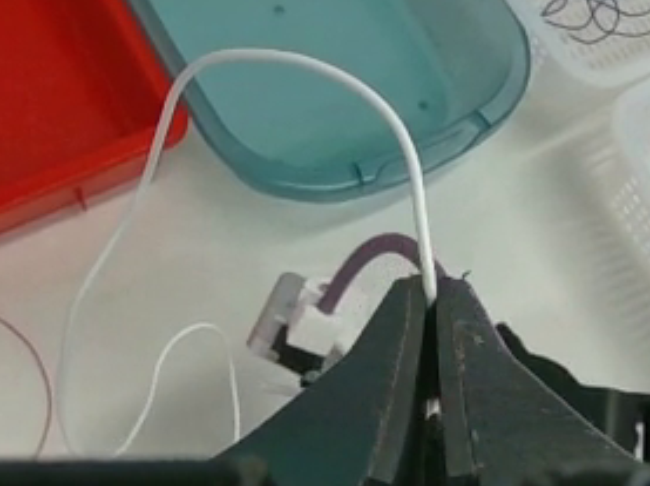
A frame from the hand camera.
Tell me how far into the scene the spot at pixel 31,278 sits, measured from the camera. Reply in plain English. The spot at pixel 31,278 lies at roughly 61.5 cm from the camera.
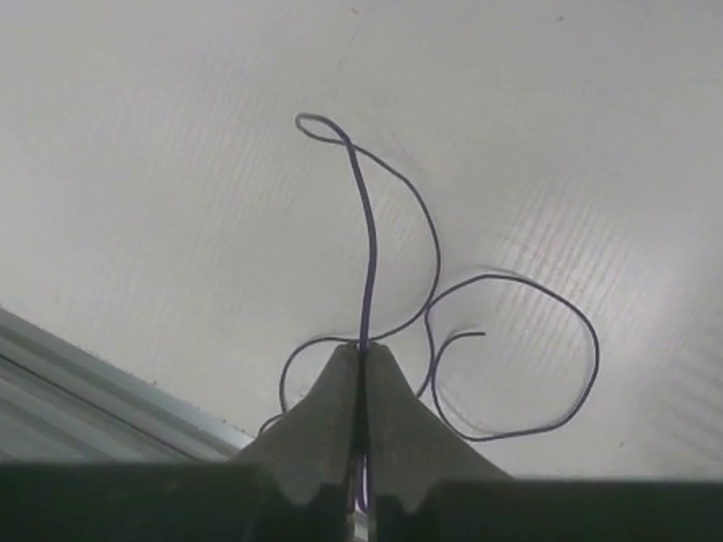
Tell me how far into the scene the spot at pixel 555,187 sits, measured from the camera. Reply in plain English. The spot at pixel 555,187 lies at roughly 31.1 cm from the camera.
